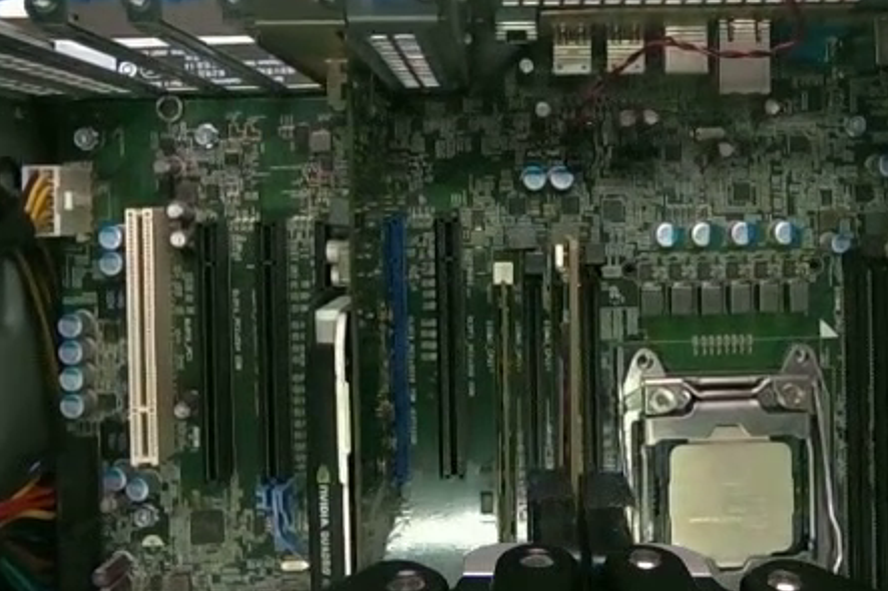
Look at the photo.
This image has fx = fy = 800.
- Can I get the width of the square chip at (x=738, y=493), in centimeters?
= 4.4
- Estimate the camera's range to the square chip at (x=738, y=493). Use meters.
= 0.273
